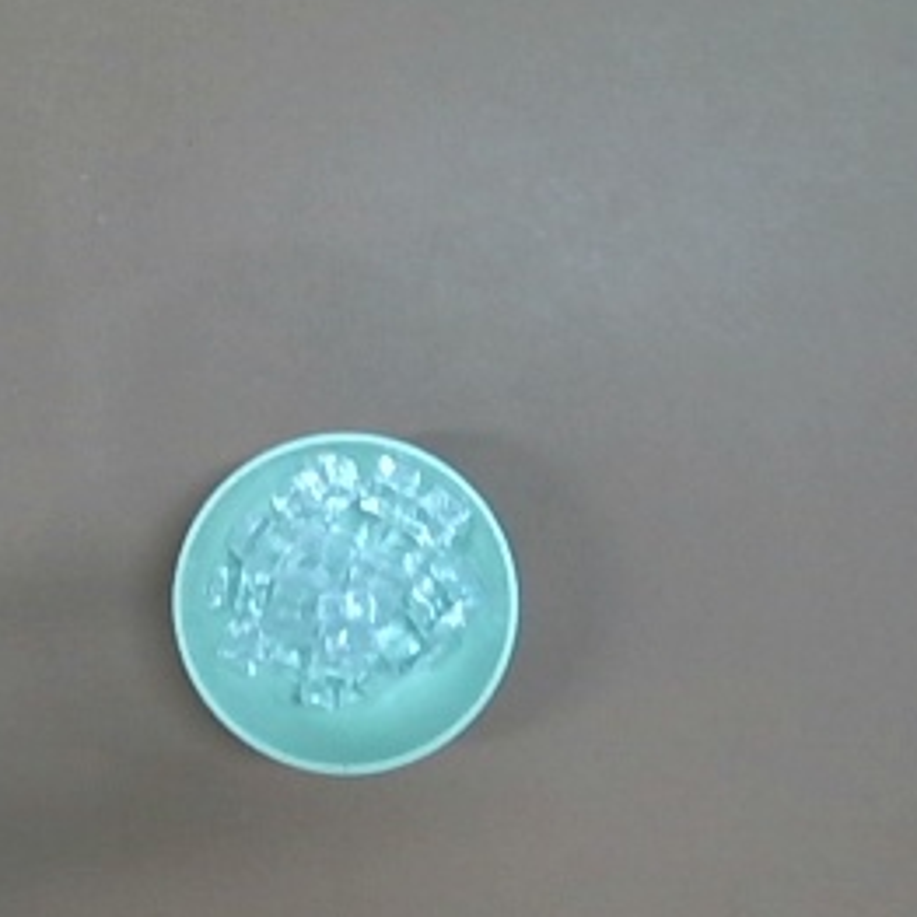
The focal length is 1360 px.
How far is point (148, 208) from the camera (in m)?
0.547
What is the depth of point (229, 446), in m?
0.567
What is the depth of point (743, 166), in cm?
54.5
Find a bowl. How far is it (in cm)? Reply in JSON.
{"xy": [351, 603], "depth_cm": 55.6}
